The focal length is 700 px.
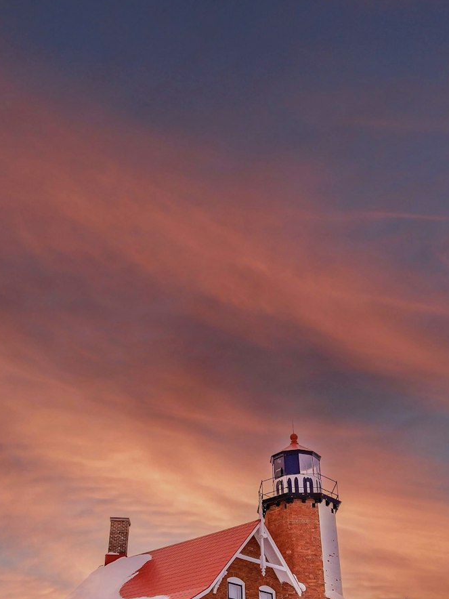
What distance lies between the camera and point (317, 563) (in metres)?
34.0

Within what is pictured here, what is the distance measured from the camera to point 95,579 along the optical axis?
35.2 meters

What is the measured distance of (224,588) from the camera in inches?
1172

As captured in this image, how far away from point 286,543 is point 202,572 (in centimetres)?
628

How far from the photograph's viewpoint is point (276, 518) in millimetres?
35790

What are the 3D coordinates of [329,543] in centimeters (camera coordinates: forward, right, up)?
(3519, 534, -1260)

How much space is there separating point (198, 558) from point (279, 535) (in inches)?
201

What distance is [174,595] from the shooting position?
28676 millimetres

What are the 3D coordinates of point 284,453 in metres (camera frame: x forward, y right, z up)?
(37.97, 3.26, -8.66)

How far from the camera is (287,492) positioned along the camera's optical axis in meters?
36.0

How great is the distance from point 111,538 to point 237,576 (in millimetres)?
11040

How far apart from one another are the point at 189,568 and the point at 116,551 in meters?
8.82

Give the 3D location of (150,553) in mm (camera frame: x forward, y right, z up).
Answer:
(36647, -3945, -13698)

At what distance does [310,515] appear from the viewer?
1393 inches

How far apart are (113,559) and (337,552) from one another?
12.4 meters

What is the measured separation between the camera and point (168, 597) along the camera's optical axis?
2847 centimetres

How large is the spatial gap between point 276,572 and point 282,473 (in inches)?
216

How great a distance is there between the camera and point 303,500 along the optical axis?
35.6 meters
